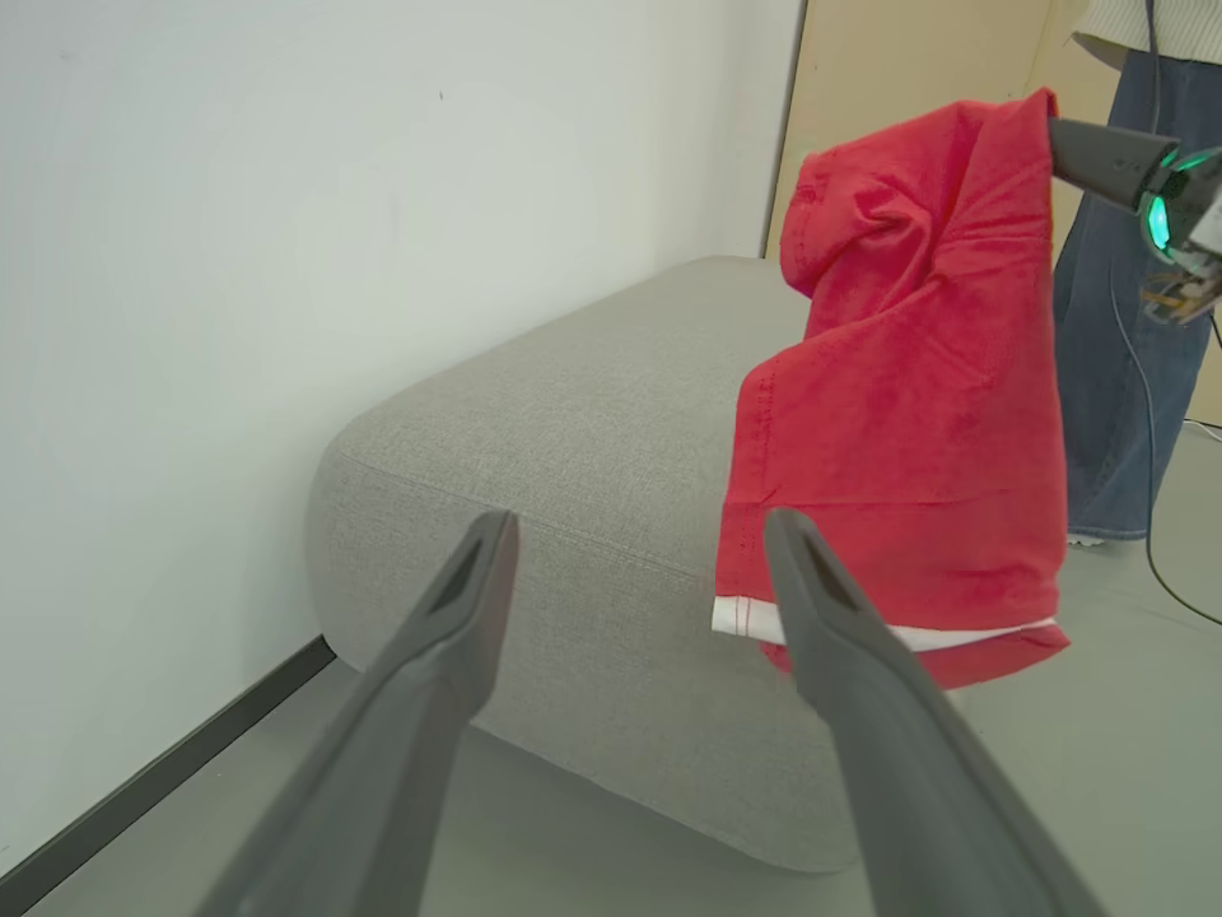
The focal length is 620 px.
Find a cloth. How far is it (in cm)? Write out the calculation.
Pixel: (900, 415)
Opposite edges: (741, 392), (1055, 389)
Size in the image = √((1055 − 741)² + (392 − 389)²) = 314 px
True size ≈ 12.8 cm
Depth = focal length × true size ÷ size in the image = 620 × 12.8 ÷ 314 = 25.3 cm
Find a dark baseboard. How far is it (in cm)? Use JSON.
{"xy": [91, 832], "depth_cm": 48.3}
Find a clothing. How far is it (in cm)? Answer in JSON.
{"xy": [1097, 380], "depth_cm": 90.3}
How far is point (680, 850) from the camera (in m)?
0.56
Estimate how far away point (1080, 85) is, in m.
1.36
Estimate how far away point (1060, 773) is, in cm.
65.6
